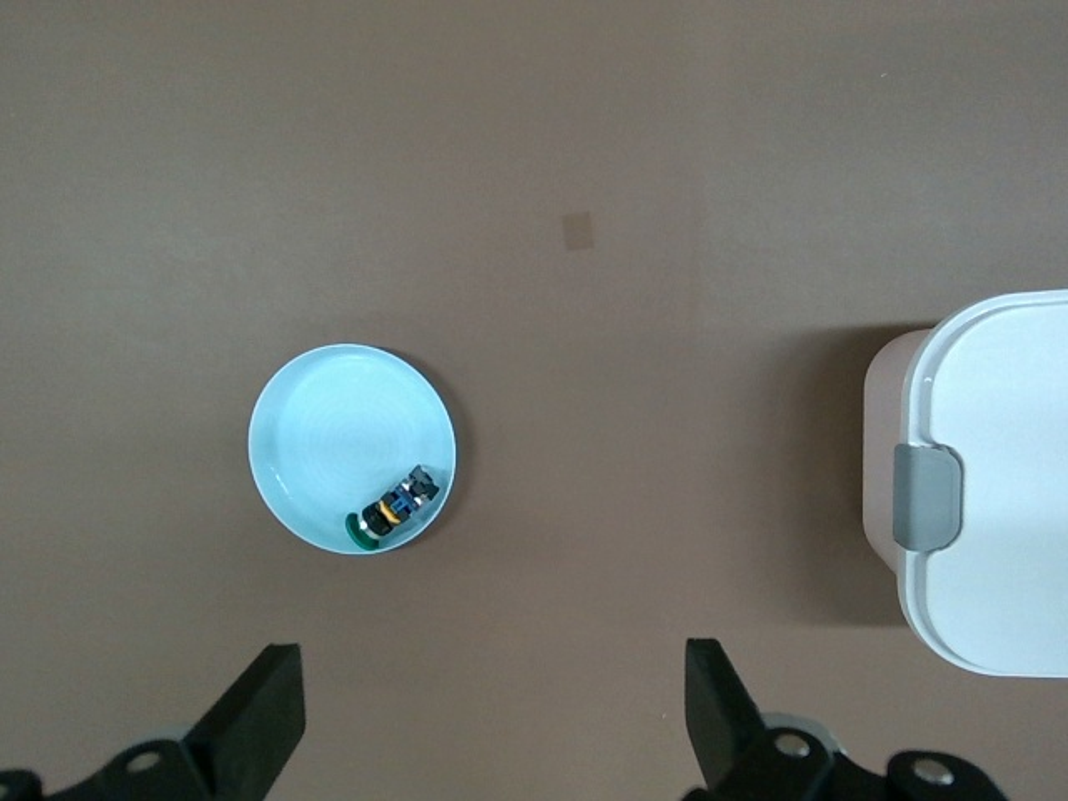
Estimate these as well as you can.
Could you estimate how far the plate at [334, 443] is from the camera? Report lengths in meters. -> Approx. 0.577 m
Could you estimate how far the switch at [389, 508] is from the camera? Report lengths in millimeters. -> Approx. 537 mm
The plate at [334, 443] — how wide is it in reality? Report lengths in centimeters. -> Approx. 18.5 cm
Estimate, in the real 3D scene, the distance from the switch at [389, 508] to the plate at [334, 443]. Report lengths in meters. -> Approx. 0.088 m
